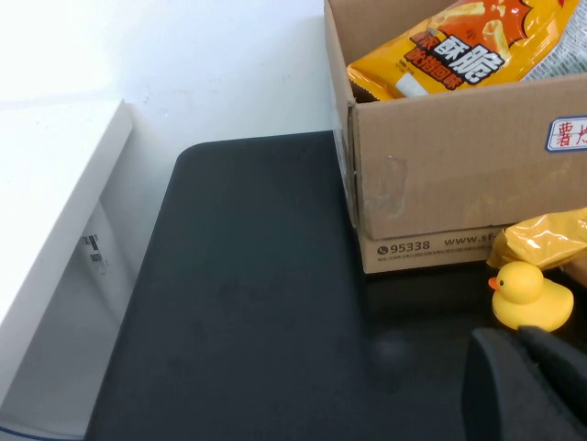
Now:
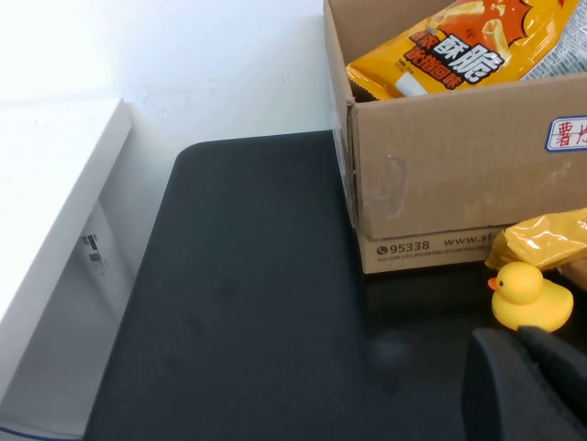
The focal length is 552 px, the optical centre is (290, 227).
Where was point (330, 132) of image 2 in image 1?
[331, 133]
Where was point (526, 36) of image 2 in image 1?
[526, 36]
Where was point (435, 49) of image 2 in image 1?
[435, 49]
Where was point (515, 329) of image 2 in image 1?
[516, 328]
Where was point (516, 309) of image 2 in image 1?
[517, 308]
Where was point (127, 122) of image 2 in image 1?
[129, 123]
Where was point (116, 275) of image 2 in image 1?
[117, 275]
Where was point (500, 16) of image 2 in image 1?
[500, 16]
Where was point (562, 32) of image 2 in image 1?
[563, 33]
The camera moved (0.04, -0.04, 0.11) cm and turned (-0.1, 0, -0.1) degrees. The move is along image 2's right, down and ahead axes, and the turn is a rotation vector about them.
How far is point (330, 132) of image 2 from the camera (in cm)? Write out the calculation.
In image 1: (331, 133)
Lens distortion: small
Without the rotation = (331, 133) rotated by (0.1, 0, 0.1) degrees = (331, 132)
Parallax in x = 331 − 330 = 1 px, too small to triangulate
Estimated depth ≈ 62.7 cm
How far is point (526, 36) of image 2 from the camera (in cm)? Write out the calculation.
In image 1: (526, 36)
Lens distortion: small
Without the rotation = (526, 36) rotated by (0.1, 0, 0.1) degrees = (526, 35)
Parallax in y = 35 − 36 = -1 px, too small to triangulate
Estimated depth ≈ 46.3 cm
